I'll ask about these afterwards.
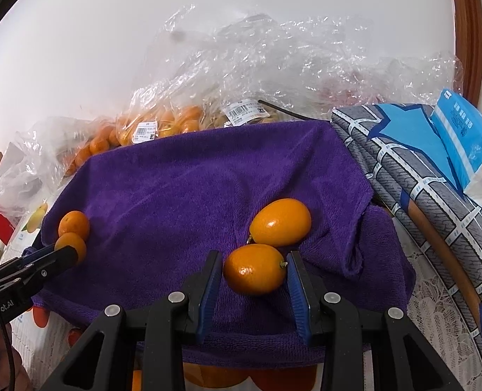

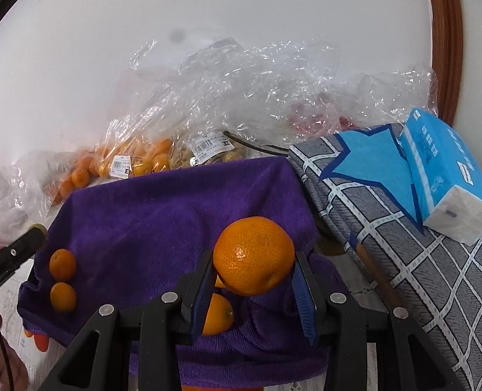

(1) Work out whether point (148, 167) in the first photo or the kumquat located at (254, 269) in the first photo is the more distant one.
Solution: Point (148, 167) in the first photo.
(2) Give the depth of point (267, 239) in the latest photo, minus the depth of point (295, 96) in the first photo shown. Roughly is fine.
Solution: -16 centimetres.
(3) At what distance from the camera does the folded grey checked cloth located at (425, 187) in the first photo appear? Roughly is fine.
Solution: 11 centimetres.
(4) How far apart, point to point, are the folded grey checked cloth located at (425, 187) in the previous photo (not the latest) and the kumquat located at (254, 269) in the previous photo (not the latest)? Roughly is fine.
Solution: 13 centimetres.
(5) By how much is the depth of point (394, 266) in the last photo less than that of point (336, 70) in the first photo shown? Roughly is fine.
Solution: 16 centimetres.
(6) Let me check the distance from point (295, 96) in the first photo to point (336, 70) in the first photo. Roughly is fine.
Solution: 10 centimetres.
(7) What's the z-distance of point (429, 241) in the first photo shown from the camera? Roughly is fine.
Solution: 11 centimetres.
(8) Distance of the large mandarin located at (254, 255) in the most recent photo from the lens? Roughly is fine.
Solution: 9 centimetres.
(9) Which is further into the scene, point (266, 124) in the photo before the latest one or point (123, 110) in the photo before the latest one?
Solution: Point (123, 110) in the photo before the latest one.
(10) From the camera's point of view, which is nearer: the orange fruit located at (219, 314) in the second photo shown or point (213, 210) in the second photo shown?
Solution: The orange fruit located at (219, 314) in the second photo shown.
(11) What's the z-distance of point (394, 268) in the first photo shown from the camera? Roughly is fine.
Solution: 9 centimetres.
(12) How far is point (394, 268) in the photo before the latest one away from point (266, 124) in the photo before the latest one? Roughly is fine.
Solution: 18 centimetres.
